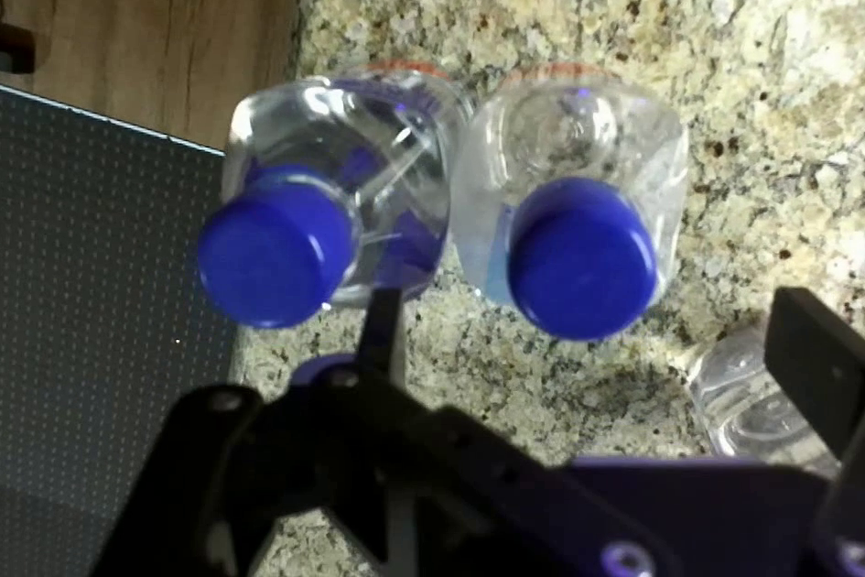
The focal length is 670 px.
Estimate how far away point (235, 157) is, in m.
0.176
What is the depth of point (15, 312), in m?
1.397
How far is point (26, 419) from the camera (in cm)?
148.3
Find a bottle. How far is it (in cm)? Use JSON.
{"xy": [568, 179], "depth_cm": 14.7}
